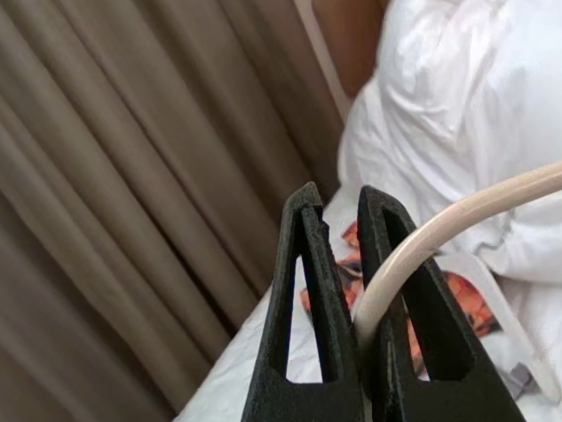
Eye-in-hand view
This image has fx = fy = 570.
The surface at [111, 247] appears at a camera distance of 1.60 meters.
In this image, the surface at [234, 126] is behind the surface at [340, 51] by roughly 0.41 meters.
The 3D distance between the surface at [341, 233] and the surface at [234, 126] comes to 0.81 meters.
